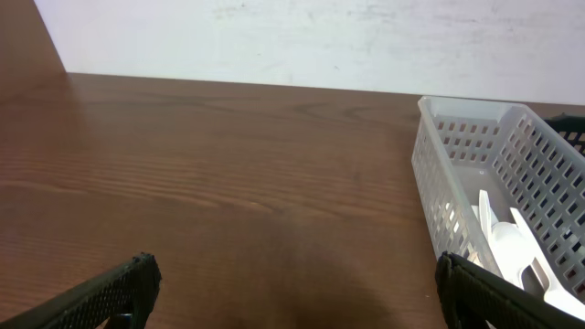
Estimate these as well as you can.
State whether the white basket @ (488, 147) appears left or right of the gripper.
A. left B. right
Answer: B
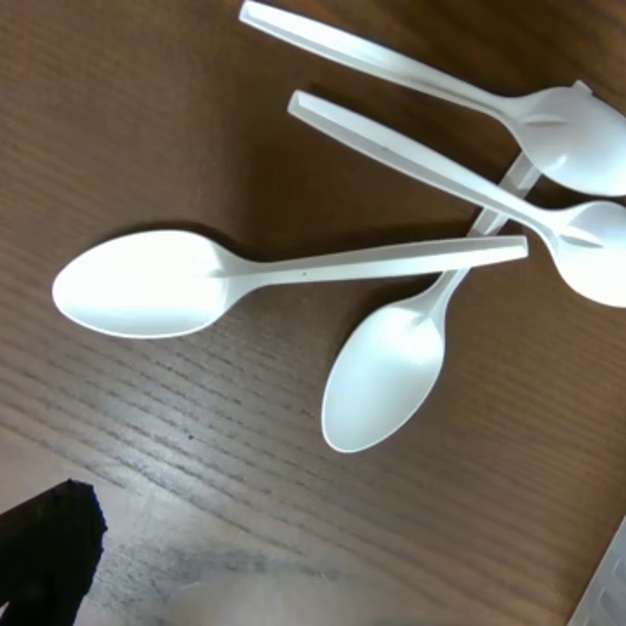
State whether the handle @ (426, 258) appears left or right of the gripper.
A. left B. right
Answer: B
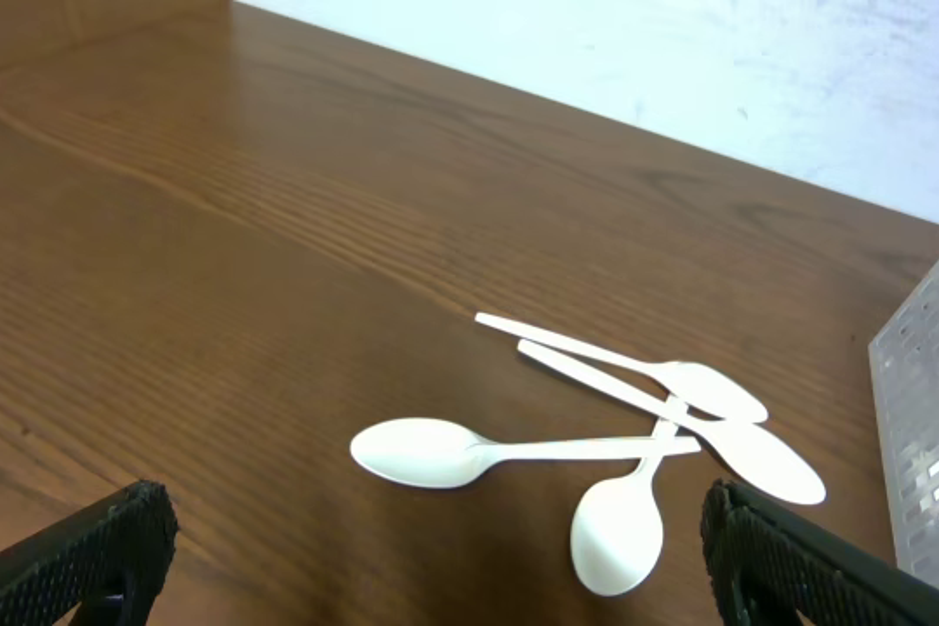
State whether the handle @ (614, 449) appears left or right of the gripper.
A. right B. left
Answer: A
